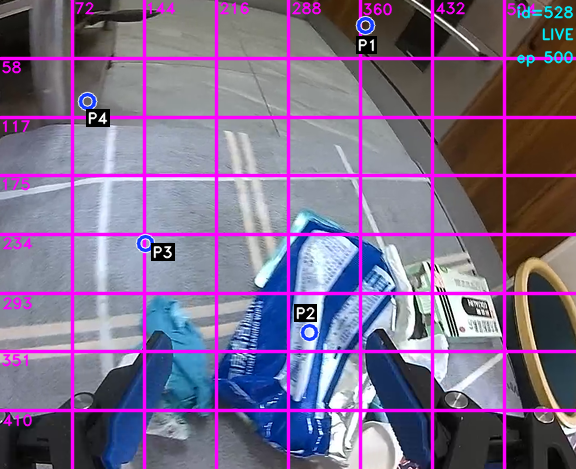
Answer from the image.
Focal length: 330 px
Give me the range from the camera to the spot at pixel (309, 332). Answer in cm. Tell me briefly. 18.6 cm from the camera.
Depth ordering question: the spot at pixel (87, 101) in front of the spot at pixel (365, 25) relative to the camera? yes
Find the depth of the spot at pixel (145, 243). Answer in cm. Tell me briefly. Depth: 21.6 cm.
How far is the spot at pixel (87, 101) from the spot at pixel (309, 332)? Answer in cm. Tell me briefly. Somewhere around 50.3 cm.
